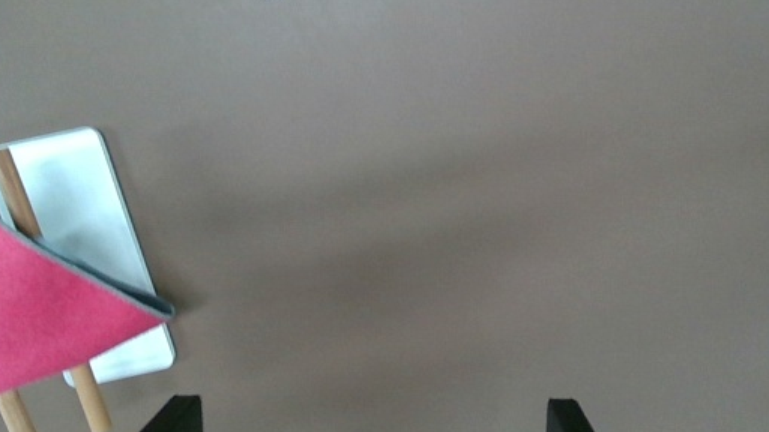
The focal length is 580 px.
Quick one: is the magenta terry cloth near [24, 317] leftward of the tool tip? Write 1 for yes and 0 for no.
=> 1
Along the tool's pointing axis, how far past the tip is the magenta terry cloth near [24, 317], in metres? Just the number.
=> 0.255
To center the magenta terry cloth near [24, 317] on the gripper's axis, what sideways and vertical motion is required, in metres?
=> 0.277 to the left; 0.054 down
